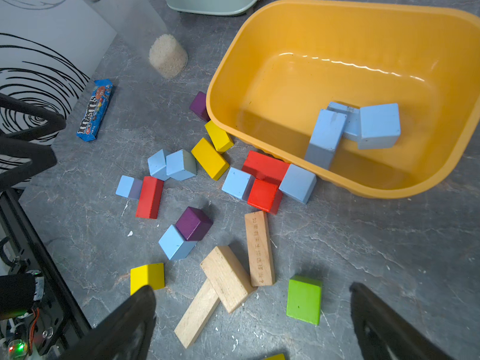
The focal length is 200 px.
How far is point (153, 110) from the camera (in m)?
0.376
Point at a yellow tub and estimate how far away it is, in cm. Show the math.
Position in the image: (375, 37)
Edges: (237, 33), (475, 128)
Span in the image = √((475 − 237)² + (128 − 33)²) = 256 px
Physical span ≈ 24.5 cm
Distance = focal length × physical span / span in the image = 200 × 24.5 / 256 = 19.1 cm
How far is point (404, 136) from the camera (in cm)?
21.2
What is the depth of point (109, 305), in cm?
30.1
